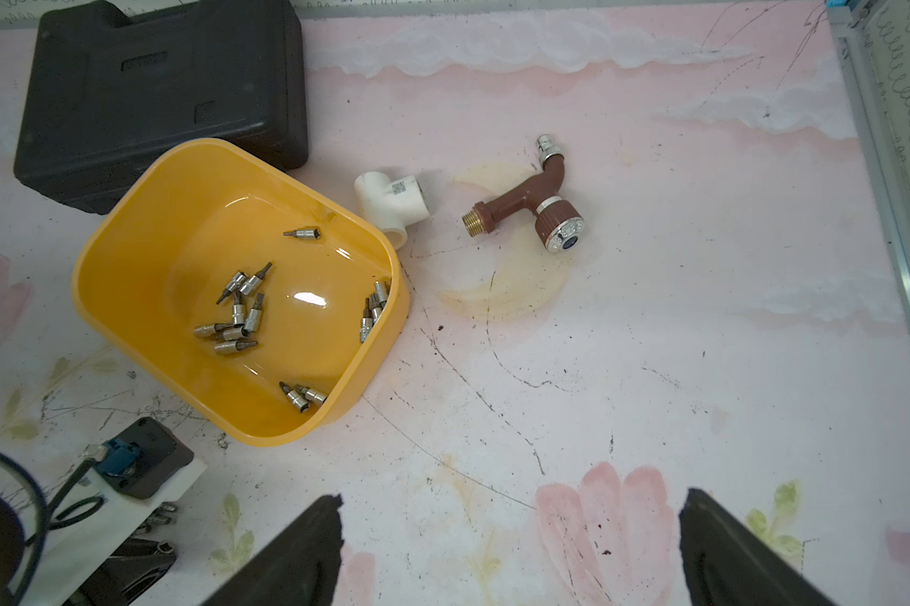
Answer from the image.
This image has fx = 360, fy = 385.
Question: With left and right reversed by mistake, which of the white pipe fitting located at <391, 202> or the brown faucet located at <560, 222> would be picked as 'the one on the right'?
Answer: the white pipe fitting

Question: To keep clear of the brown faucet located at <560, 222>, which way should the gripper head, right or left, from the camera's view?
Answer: left

